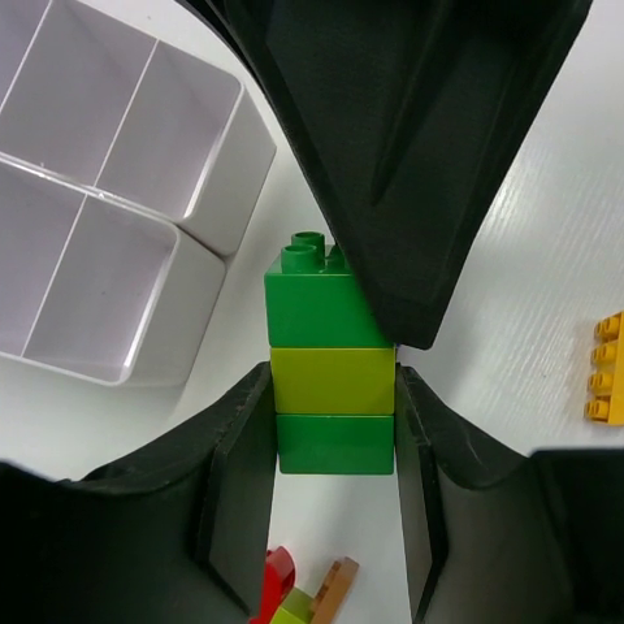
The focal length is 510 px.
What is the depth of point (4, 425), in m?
0.35
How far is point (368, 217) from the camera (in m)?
0.11
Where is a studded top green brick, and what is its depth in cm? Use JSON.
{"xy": [316, 304], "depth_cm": 12.3}
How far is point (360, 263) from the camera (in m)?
0.11
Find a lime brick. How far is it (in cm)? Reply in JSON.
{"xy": [316, 380], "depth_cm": 13.0}
